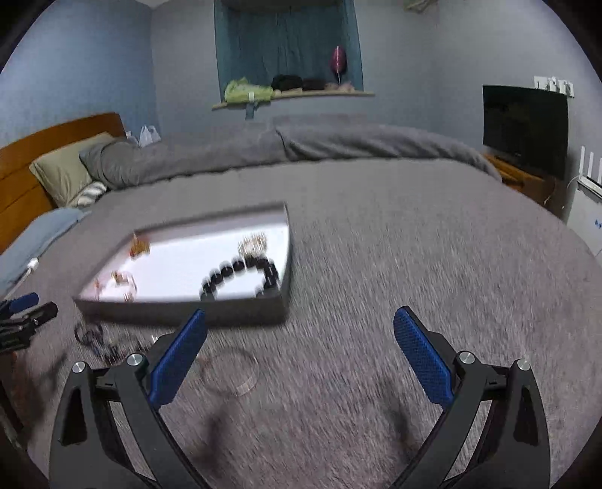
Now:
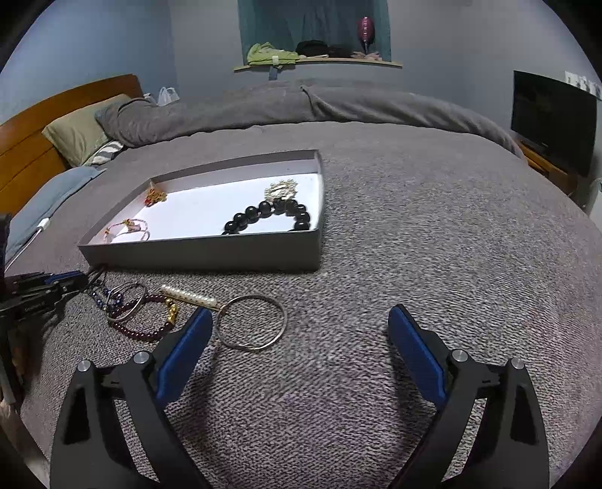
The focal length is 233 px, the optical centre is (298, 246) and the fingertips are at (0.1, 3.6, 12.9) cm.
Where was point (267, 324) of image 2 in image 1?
[244, 374]
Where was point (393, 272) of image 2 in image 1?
[352, 320]
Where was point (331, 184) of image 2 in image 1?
[300, 235]
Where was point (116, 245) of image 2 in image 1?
[107, 303]
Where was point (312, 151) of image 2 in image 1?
[281, 204]
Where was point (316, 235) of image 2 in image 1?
[281, 295]
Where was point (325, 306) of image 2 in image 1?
[290, 356]
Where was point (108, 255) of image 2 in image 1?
[100, 308]
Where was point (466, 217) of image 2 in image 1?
[429, 255]
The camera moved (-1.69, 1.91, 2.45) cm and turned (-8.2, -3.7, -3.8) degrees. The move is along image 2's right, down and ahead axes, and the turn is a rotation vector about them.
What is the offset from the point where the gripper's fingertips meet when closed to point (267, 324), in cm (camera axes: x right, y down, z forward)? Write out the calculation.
Same point in image 1: (244, 374)
Lens distortion: too large to triangulate
Depth by eye: about 13.6 cm
Right of the camera: about -1.9 cm
Down from the camera: about 4.8 cm
From the fingertips = (right, down, depth) - fingertips = (-1.9, 4.8, 13.6) - (0.1, 3.6, 12.9) = (-2.0, 1.2, 0.7) cm
Between the fingers? maybe
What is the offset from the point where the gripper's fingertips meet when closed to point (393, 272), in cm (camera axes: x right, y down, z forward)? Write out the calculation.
Same point in image 1: (352, 320)
Lens distortion: too large to triangulate
Depth by eye: about 15.8 cm
Right of the camera: about 6.9 cm
Down from the camera: about 1.9 cm
From the fingertips = (right, down, depth) - fingertips = (6.9, 1.9, 15.8) - (0.1, 3.6, 12.9) = (6.8, -1.7, 2.9) cm
Between the fingers? no
